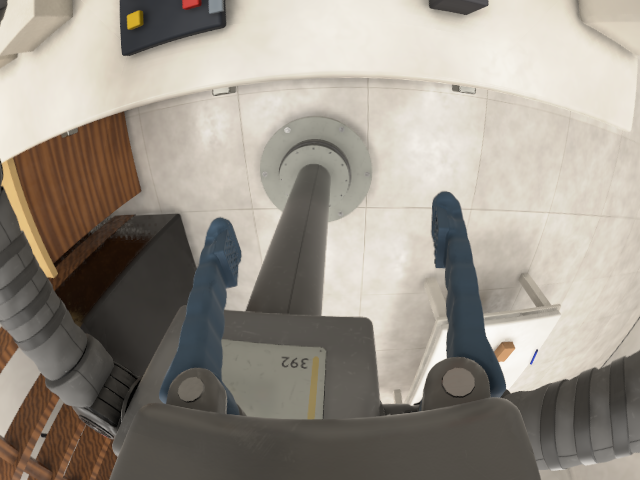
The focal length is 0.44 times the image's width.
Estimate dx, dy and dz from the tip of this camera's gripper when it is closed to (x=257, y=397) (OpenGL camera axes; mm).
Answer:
(-80, -193, -111)

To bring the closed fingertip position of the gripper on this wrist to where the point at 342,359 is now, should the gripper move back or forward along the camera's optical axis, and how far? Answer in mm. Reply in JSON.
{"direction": "forward", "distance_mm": 163}

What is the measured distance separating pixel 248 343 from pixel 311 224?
0.422m

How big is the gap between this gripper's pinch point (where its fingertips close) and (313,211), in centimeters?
62.6

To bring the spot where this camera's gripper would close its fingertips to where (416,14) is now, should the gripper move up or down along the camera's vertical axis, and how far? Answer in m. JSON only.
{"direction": "up", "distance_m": 0.298}

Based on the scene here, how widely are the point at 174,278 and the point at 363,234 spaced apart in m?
1.083

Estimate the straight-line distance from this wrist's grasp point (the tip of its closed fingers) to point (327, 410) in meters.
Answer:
0.224

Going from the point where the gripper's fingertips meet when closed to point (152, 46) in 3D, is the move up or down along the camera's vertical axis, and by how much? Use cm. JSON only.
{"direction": "up", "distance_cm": 28.2}

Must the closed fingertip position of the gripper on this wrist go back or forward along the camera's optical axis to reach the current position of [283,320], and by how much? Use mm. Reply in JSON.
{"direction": "forward", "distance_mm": 222}

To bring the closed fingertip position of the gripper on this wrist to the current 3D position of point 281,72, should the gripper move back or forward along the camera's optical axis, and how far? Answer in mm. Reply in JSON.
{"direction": "forward", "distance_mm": 165}

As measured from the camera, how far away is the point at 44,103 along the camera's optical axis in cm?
34.1

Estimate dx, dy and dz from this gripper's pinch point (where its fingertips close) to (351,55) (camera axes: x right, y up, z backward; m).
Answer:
(0.035, 0.240, -0.148)

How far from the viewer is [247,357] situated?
1.108 feet

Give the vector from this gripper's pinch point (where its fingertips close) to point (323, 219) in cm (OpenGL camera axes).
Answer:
(0.3, 5.0, -63.6)

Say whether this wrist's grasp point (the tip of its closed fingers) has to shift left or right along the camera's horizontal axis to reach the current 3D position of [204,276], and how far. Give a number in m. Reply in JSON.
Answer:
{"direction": "left", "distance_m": 0.063}

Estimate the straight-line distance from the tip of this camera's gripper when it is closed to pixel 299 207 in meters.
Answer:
0.634

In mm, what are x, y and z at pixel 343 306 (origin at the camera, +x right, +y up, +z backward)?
(154, -435, -1809)

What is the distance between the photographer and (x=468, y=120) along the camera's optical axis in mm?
1156

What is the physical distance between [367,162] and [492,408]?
1.299 metres

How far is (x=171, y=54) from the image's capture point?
32.2 centimetres
